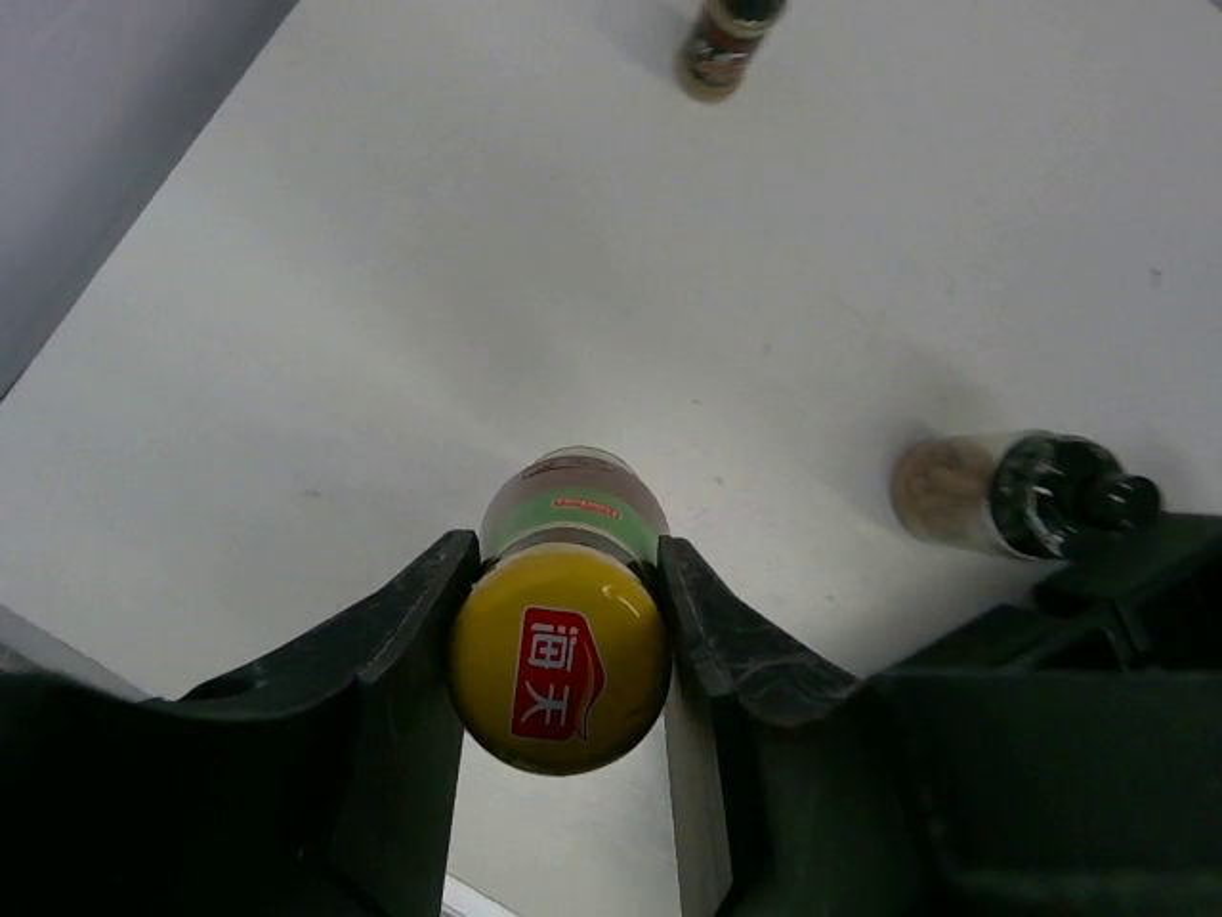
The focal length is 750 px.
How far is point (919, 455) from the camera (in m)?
0.42
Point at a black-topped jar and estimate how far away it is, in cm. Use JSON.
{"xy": [1033, 495], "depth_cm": 33.9}
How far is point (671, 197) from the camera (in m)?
0.44
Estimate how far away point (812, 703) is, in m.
0.07
